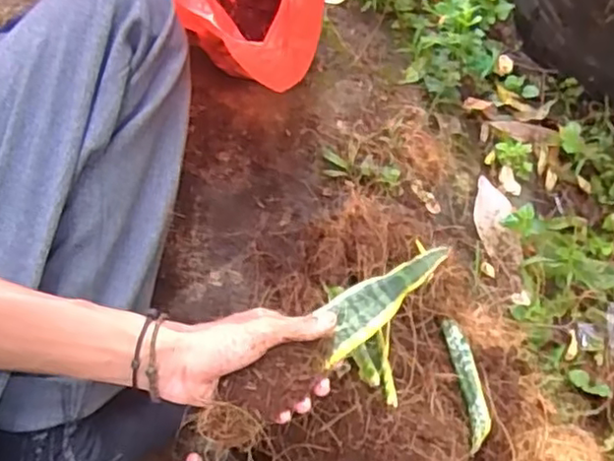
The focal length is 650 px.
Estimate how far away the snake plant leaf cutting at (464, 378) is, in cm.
51.8
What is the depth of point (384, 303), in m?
0.486
